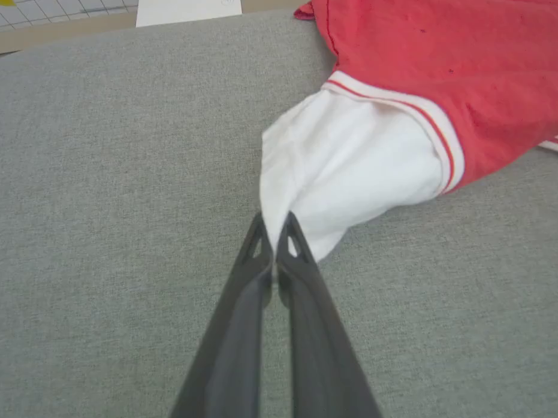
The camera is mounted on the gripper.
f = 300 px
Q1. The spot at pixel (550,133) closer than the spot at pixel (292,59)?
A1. Yep

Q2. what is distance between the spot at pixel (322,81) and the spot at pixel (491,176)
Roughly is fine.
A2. Roughly 14 centimetres

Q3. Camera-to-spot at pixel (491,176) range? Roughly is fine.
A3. Roughly 20 centimetres

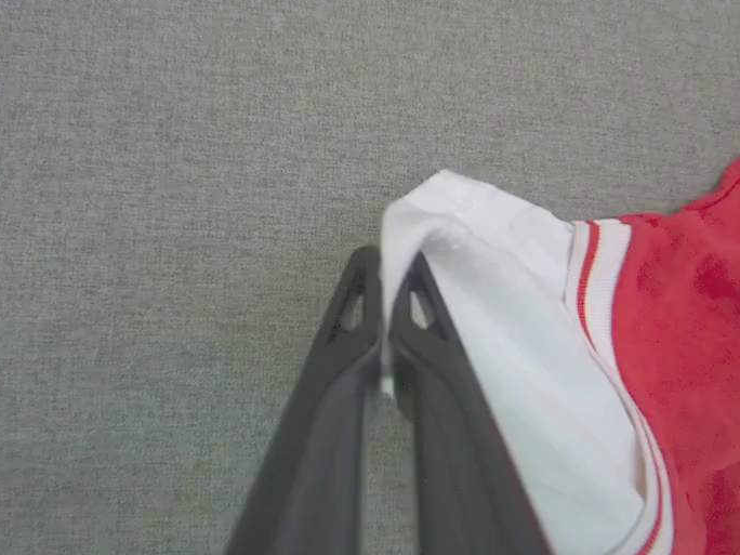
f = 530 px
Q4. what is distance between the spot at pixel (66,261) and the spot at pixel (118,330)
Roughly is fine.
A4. Roughly 3 centimetres

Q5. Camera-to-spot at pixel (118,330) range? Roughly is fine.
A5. Roughly 17 centimetres

